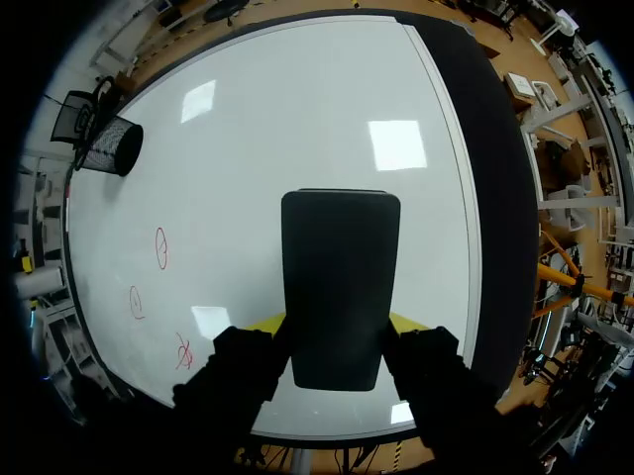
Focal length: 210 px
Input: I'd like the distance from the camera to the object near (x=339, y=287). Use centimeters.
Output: 9.1 centimetres
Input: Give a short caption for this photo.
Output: Gripper and dark object over a white surface
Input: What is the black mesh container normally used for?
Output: Holding small items or waste
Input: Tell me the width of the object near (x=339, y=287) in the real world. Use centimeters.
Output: 5.0 centimetres
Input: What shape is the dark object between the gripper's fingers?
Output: Rectangular
